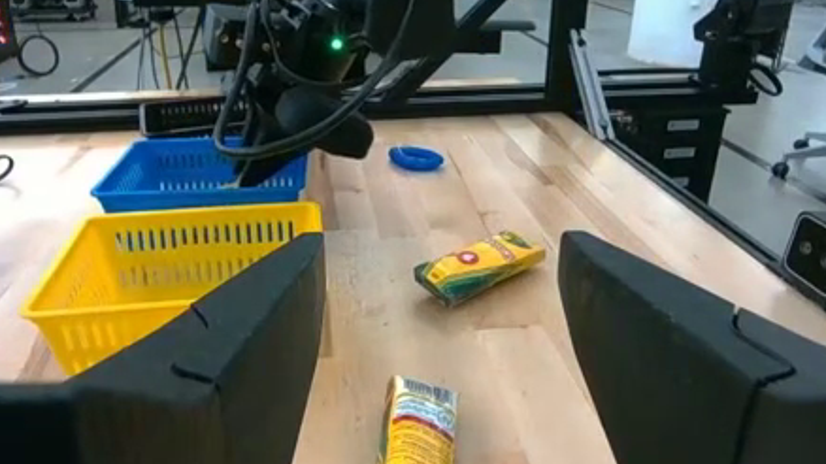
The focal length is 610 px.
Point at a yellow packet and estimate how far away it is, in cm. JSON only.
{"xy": [421, 404], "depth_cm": 28.7}
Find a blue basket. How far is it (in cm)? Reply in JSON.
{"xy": [170, 172], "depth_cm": 53.1}
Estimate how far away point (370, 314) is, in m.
0.393
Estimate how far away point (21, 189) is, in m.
0.573
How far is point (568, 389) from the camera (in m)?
0.328
